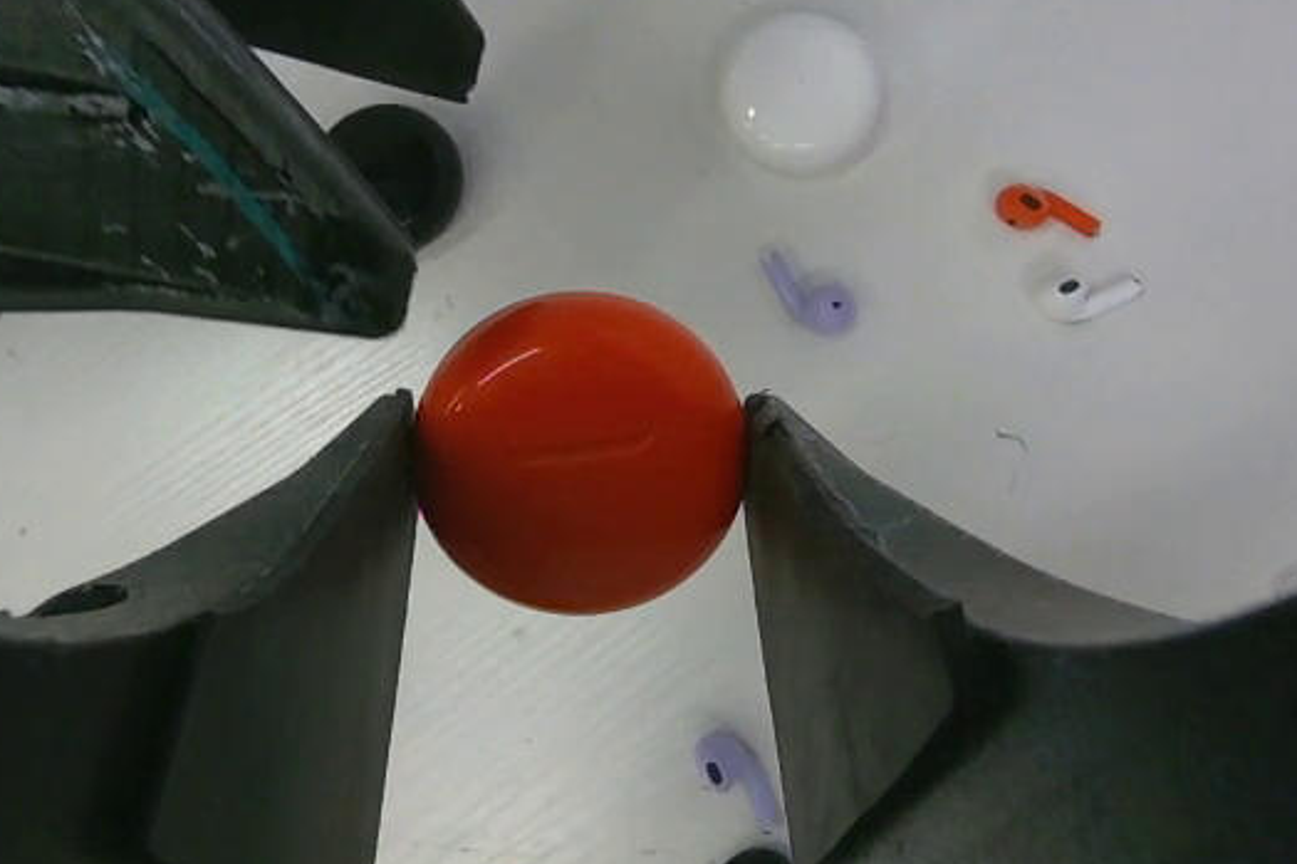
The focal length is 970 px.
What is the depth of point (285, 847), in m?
0.082
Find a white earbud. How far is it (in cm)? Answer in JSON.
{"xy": [1068, 300], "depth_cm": 28.6}
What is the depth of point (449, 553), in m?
0.140
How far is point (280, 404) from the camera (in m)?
0.310
